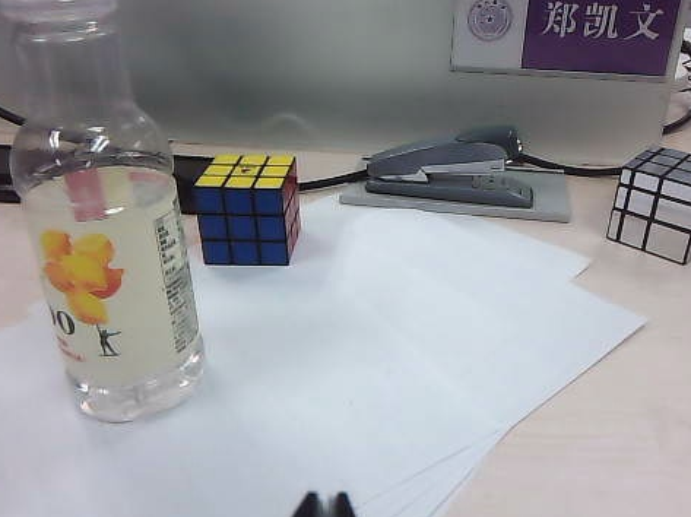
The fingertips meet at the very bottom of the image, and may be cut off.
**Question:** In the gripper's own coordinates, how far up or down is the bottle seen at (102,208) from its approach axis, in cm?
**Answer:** down 4.6 cm

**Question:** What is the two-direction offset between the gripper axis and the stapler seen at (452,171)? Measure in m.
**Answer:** right 0.052 m, down 0.145 m

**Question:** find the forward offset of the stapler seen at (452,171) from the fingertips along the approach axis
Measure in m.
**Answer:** about 0.417 m

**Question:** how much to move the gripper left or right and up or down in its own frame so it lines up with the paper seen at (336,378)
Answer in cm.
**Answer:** left 2.1 cm, down 15.9 cm

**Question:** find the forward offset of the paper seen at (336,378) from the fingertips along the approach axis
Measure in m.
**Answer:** about 0.195 m

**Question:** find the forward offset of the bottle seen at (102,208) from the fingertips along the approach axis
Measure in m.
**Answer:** about 0.170 m

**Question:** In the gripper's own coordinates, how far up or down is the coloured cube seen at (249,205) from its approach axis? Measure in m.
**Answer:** down 0.119 m

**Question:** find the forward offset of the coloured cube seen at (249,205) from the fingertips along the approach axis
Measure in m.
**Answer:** about 0.310 m

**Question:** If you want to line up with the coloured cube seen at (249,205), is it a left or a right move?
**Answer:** left

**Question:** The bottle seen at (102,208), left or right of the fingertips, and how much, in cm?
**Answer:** left 10.8 cm

